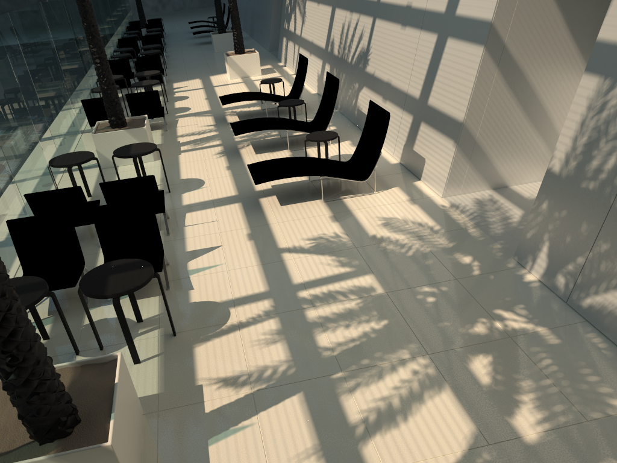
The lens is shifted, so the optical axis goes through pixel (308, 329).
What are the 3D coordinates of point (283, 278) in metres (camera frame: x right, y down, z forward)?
(-0.29, -0.59, 6.16)

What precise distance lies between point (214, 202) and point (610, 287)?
5712 millimetres

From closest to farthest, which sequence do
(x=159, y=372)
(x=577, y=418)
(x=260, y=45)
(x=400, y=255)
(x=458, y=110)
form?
1. (x=577, y=418)
2. (x=159, y=372)
3. (x=400, y=255)
4. (x=458, y=110)
5. (x=260, y=45)

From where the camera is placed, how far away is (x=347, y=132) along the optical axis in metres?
10.8

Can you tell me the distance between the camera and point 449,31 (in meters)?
7.44

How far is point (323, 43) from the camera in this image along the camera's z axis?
43.6 ft

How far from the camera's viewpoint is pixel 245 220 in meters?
7.59

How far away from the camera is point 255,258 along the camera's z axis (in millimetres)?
6622

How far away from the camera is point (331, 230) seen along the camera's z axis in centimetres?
711

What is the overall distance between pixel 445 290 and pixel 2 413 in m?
4.26

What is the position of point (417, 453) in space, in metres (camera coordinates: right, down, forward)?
(0.81, 0.93, 3.92)

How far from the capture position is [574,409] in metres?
4.15

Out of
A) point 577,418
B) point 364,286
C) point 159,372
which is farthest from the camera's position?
point 364,286

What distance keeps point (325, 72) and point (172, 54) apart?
38.3 feet

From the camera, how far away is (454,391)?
442 centimetres

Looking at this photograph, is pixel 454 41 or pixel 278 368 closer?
pixel 278 368

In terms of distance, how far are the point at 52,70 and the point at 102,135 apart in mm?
1264

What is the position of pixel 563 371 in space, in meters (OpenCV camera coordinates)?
(2.19, 0.36, 4.52)

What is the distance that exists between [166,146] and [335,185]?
14.8ft

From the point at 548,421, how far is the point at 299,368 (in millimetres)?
2109

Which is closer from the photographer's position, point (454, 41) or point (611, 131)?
point (611, 131)

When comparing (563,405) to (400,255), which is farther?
(400,255)

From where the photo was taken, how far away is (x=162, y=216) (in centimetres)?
796
